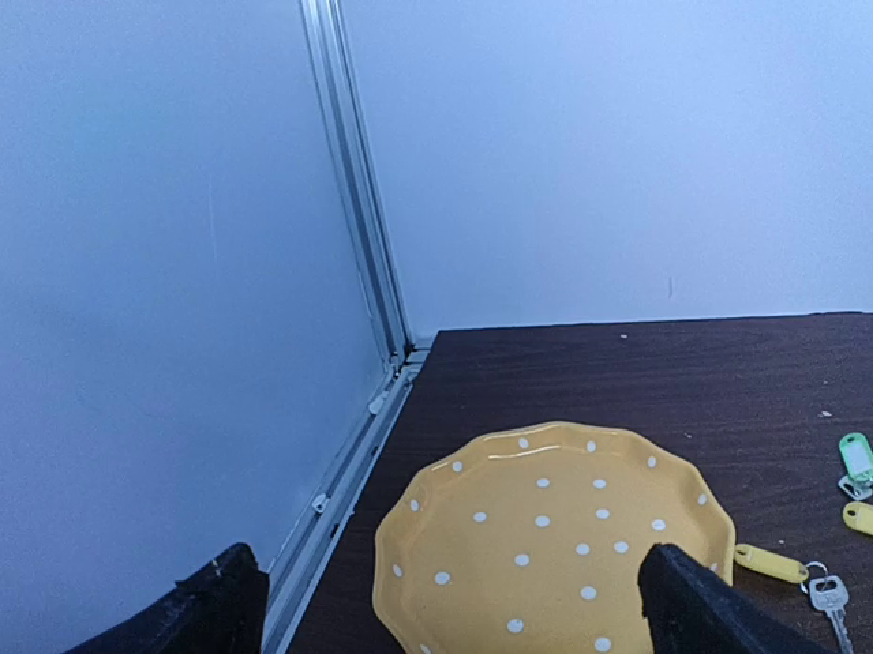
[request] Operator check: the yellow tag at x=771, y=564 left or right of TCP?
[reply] right
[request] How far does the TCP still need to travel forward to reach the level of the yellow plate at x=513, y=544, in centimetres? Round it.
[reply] 11
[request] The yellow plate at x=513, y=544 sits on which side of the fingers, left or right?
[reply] right
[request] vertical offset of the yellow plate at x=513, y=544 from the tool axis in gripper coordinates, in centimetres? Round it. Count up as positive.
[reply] -12
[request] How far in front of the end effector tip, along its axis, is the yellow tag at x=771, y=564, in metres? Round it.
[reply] 0.06
